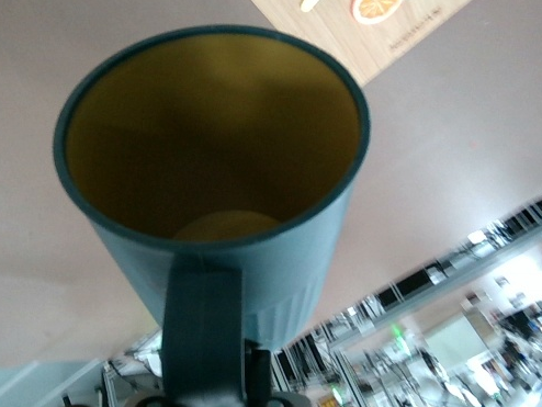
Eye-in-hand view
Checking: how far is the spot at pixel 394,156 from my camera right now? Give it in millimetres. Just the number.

796

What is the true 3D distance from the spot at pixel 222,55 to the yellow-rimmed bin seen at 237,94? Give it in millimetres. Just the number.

no yellow-rimmed bin in this image

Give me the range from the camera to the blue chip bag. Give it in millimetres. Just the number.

blue chip bag not visible

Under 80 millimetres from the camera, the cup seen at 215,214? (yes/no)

no

